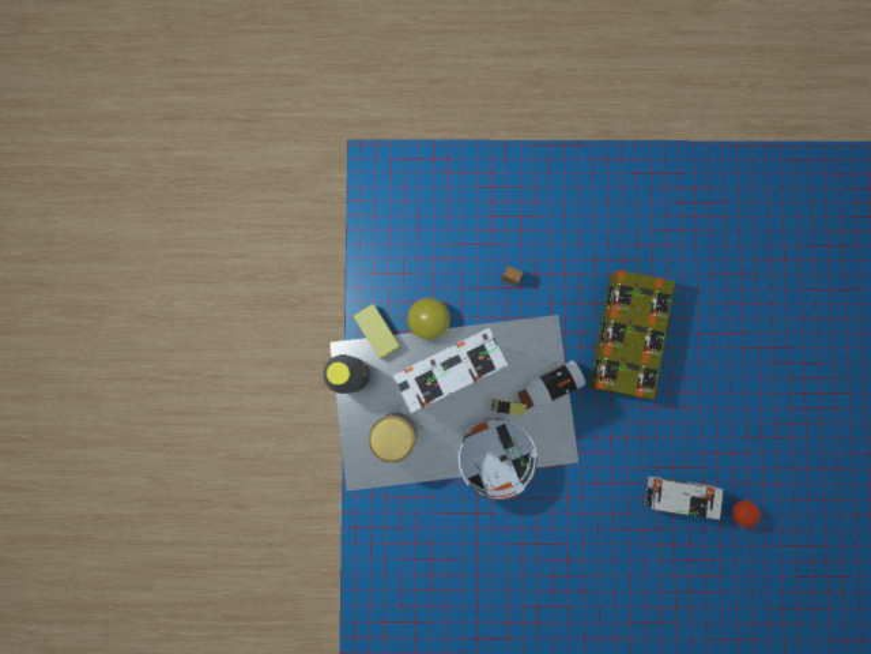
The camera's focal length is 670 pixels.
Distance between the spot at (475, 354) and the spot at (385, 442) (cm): 20.3
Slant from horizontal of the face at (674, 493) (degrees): 0
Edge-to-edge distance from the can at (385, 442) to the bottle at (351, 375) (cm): 5.6
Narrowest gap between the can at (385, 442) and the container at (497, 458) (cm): 6.7
